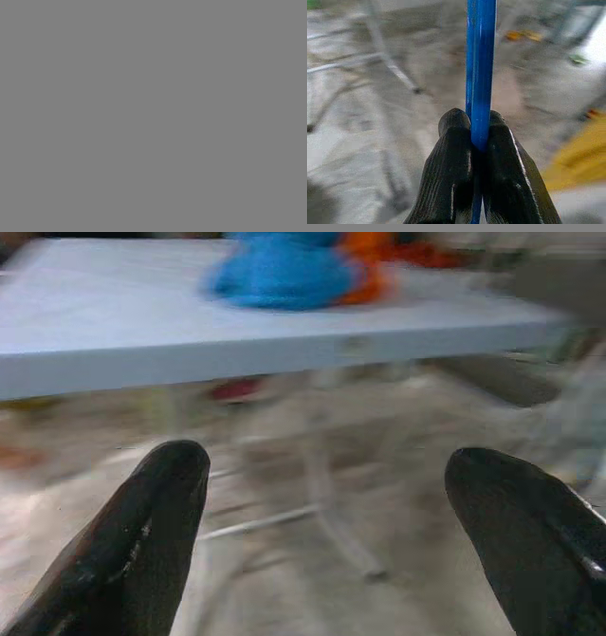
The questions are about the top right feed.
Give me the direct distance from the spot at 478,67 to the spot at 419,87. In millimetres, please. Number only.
885
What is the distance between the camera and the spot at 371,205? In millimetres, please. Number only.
703
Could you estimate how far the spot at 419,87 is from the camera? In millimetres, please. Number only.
923
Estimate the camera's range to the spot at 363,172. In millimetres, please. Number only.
758
